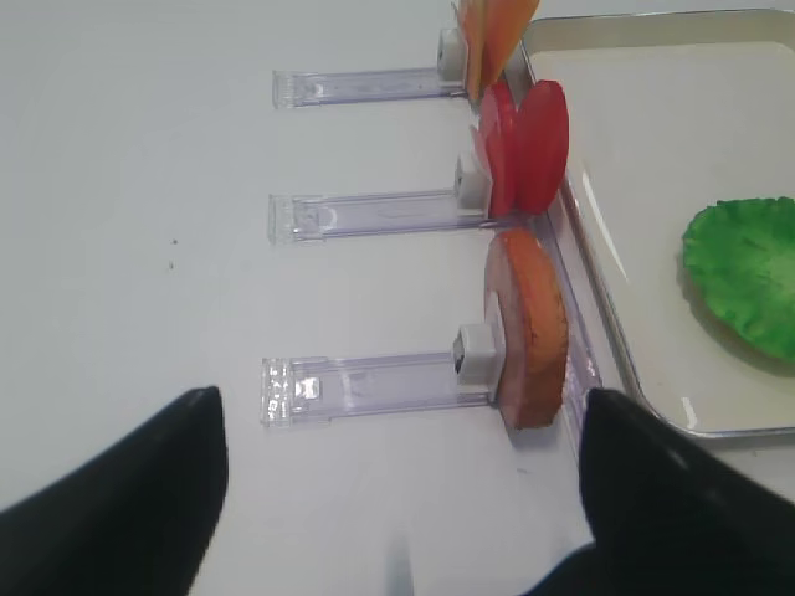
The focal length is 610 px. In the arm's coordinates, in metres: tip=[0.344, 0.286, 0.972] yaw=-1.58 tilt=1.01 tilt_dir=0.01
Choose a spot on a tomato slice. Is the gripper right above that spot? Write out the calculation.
Tomato slice: pixel (542, 118)
Going straight down, the gripper lands at: (416, 587)
Offset right in the picture ≈ 0.081 m
Offset up in the picture ≈ 0.232 m
Picture right, in the arm's axes = (cos(yaw), sin(yaw)) = (cos(-1.58), sin(-1.58)) = (-0.009, -1.000)
Picture up, in the arm's axes = (-sin(yaw), cos(yaw)) = (1.000, -0.009)
Move = offset right × picture right + offset up × picture up = 0.081 × (-0.009, -1.000) + 0.232 × (1.000, -0.009) = (0.231, -0.083) m
New position = tip + move = (0.344, 0.286) + (0.231, -0.083) = (0.575, 0.203) m
Length of the move = √(0.231² + (-0.083)²) = 0.245 m
Lined up (within 0.02 m)? 0.245 ≥ 0.02, so no
